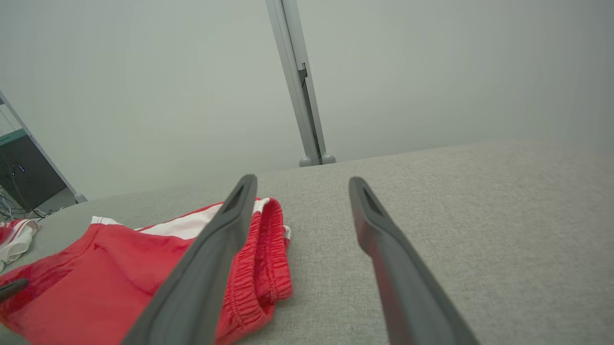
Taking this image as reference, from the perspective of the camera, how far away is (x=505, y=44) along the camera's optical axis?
48.5 cm

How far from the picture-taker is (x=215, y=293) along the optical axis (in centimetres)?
6.4

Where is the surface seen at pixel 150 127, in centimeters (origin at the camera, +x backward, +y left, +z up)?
(-71.5, 47.8, 13.3)

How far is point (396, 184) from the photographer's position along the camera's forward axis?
0.298m

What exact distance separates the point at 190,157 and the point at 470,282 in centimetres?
77.6

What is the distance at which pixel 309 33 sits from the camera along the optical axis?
53.1 cm

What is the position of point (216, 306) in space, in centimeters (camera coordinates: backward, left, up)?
(-6.4, 2.5, -3.8)

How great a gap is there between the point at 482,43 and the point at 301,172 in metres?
0.489

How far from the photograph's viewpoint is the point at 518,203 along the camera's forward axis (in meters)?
0.227

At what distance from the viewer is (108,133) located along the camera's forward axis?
748 millimetres

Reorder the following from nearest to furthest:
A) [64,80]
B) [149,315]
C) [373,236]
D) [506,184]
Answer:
[149,315]
[373,236]
[506,184]
[64,80]

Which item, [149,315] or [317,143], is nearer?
[149,315]

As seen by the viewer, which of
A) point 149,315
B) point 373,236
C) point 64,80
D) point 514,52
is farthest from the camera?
point 64,80

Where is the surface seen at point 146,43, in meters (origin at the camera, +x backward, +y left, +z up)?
(-0.589, 0.412, 0.327)

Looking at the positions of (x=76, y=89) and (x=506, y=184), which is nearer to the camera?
(x=506, y=184)

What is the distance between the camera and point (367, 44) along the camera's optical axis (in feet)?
1.724

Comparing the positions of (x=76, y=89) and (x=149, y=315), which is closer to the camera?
(x=149, y=315)

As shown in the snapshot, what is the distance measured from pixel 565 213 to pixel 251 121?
24.84 inches

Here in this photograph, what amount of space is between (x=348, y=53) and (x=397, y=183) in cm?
37.6

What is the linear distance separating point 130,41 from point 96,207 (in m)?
0.431

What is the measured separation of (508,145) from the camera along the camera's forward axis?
1.077 ft

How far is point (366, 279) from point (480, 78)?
0.572 meters

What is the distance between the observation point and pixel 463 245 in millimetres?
201
